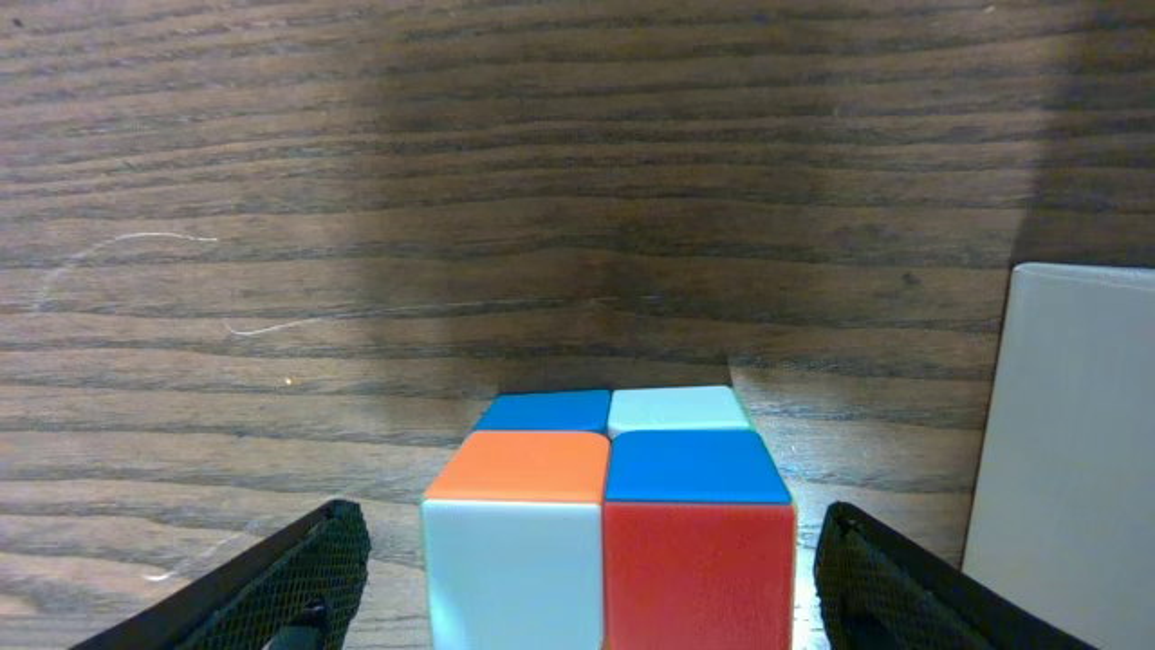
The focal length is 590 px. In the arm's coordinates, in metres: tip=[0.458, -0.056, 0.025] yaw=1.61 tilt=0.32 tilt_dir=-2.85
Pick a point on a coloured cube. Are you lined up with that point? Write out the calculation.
Coloured cube: pixel (511, 506)
Where the gripper would land: (575, 533)
Error right in the image ≈ -0.007 m
Error up in the image ≈ 0.013 m
Image right, in the arm's axes = (cos(yaw), sin(yaw)) = (cos(1.61), sin(1.61)) = (-0.039, 0.999)
Image up, in the arm's axes = (-sin(yaw), cos(yaw)) = (-0.999, -0.039)
Move = error right * image right + error up * image up = -0.007 * (-0.039, 0.999) + 0.013 * (-0.999, -0.039) = (-0.013, -0.007) m
Target = tip + move = (0.458, -0.056) + (-0.013, -0.007) = (0.445, -0.063) m
Distance to move = sqrt((-0.013)^2 + (-0.007)^2) = 0.015 m
Lined up (within 0.02 m)? 0.015 < 0.02, so yes
